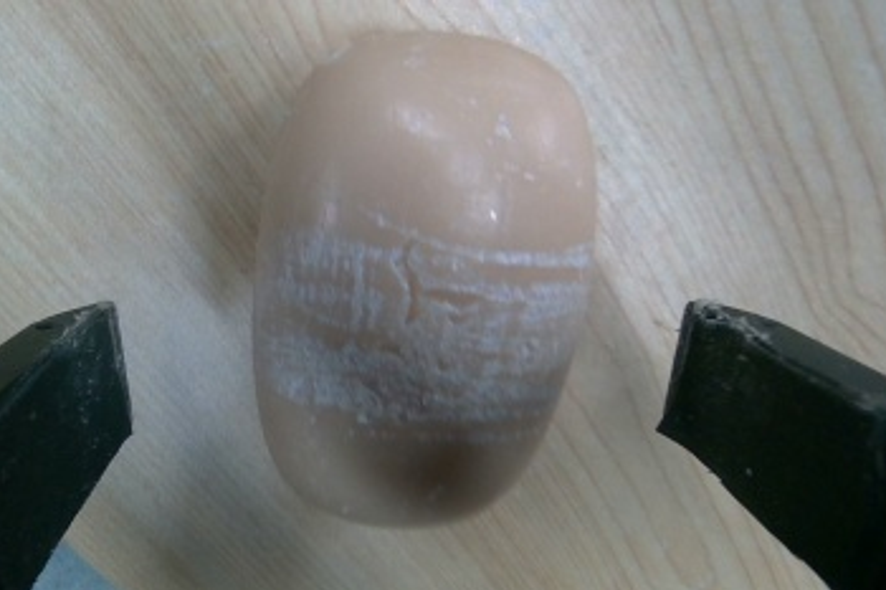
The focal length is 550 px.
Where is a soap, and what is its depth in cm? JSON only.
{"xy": [424, 254], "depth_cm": 7.2}
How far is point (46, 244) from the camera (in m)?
0.11
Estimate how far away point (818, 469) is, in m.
0.06
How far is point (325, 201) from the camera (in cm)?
7.2
